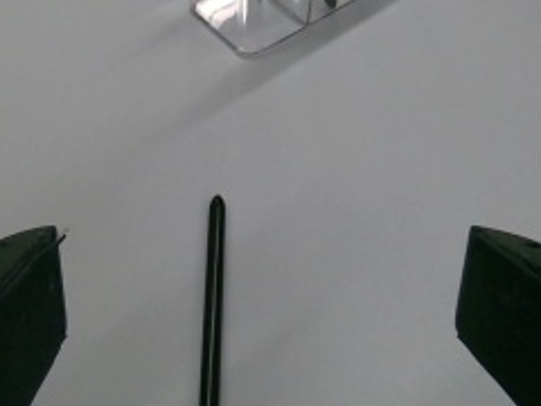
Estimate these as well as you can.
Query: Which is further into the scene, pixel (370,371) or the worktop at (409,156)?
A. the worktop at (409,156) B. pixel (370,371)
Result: A. the worktop at (409,156)
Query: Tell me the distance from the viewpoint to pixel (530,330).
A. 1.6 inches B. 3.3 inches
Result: B. 3.3 inches
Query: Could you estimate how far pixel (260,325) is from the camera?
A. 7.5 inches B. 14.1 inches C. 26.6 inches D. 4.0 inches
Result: A. 7.5 inches
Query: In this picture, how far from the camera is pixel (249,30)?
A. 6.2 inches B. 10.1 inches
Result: B. 10.1 inches
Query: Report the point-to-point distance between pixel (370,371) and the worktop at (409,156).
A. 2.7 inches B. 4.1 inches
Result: B. 4.1 inches
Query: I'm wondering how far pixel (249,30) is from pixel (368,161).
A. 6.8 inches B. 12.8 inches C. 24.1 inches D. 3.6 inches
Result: D. 3.6 inches
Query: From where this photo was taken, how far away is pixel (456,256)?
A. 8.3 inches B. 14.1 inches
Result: A. 8.3 inches
